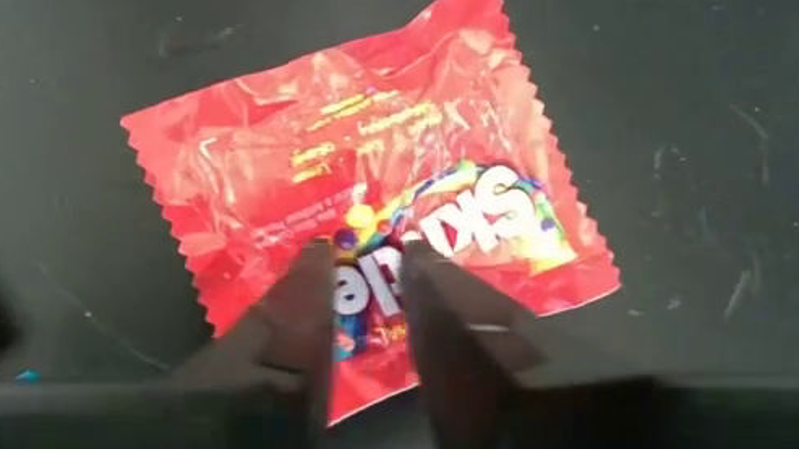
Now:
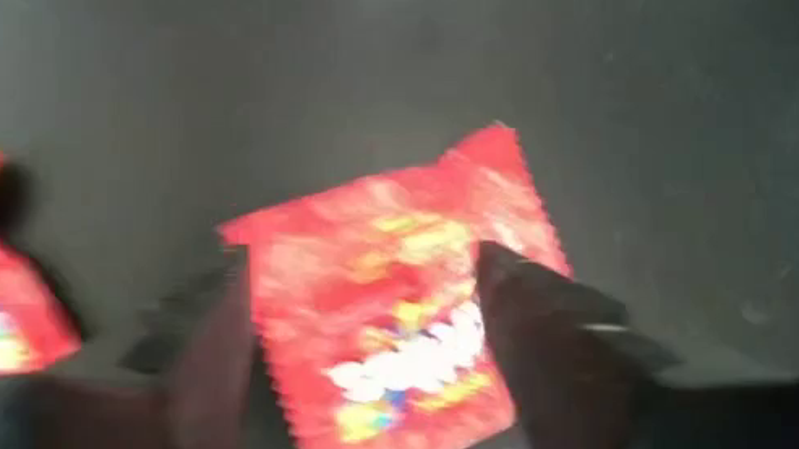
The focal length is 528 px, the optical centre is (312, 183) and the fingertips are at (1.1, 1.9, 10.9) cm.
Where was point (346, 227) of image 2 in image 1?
[282, 113]
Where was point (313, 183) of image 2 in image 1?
[247, 68]
